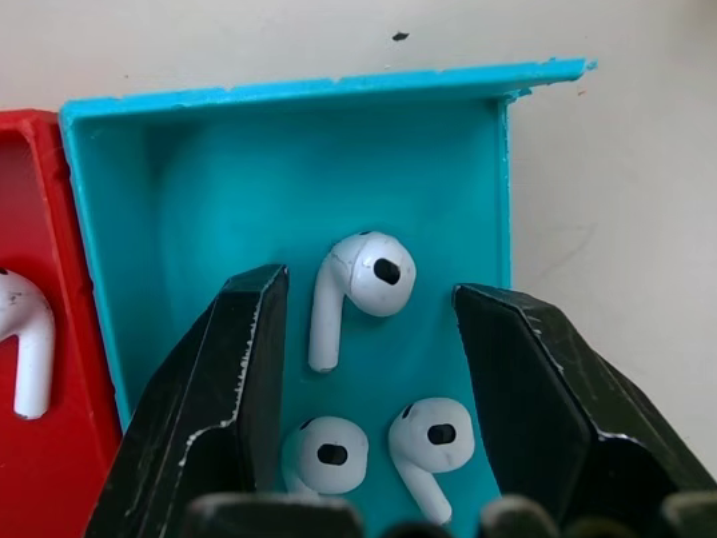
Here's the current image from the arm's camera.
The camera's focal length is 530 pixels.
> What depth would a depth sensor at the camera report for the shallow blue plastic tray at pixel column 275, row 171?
10.0 cm
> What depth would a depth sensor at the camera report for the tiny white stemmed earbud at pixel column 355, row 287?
9.7 cm
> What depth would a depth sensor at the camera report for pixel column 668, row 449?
6.2 cm
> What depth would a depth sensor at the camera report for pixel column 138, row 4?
9.4 cm
